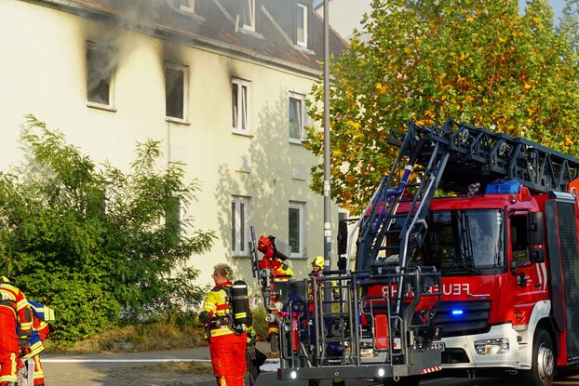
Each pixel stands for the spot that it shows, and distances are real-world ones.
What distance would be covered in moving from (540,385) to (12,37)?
526 inches

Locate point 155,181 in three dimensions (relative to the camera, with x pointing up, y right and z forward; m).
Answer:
(0.22, -2.61, 23.11)

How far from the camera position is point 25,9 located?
23.6 metres

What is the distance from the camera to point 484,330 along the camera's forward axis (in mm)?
14253

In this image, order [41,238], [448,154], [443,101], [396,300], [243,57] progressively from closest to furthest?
1. [396,300]
2. [448,154]
3. [41,238]
4. [443,101]
5. [243,57]

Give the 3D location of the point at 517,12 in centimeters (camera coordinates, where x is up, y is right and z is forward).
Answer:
(405, 511, 2633)

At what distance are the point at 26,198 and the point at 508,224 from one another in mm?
10338

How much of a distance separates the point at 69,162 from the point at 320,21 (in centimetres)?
1696

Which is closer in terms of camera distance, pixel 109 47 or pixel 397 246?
pixel 397 246

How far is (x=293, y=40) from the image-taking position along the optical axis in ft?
113

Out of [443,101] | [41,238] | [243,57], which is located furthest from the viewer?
[243,57]

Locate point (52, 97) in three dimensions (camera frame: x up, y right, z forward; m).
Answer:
(1.97, -4.86, 24.29)

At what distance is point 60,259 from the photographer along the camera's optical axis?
21.6 metres

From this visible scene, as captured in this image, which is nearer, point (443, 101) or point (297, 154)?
point (443, 101)

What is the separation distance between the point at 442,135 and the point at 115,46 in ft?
40.2

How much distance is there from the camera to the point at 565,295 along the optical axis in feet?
50.5

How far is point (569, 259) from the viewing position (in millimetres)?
15647

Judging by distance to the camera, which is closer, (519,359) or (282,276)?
(519,359)

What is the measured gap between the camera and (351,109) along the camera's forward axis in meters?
27.2

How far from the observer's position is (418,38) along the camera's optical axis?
85.6 ft

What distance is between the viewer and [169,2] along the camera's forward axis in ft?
88.2

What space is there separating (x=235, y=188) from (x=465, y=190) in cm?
1404

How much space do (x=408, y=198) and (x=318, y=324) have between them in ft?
8.85
